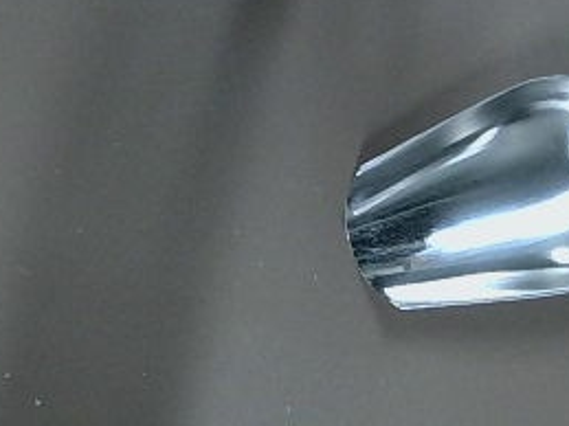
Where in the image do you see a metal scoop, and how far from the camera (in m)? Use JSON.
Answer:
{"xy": [508, 198], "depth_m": 0.469}

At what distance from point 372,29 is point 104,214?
158 millimetres

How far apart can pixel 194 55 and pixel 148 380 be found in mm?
158

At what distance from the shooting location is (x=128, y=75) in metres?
0.49

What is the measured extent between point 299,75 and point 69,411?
0.637ft

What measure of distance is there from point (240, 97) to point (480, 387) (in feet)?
0.59

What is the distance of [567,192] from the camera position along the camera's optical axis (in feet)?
1.53

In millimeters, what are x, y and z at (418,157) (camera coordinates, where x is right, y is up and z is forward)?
(63, 26, 474)

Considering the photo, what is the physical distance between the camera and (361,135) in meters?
0.49

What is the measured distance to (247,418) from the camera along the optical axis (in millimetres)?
485

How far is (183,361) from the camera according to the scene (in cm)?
48.7

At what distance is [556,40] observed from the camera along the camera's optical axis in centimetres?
49.4

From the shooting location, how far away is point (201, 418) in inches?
19.09

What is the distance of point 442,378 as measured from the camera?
48.5cm

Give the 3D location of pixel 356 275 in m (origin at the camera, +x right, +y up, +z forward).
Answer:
(0.035, -0.030, 0.488)
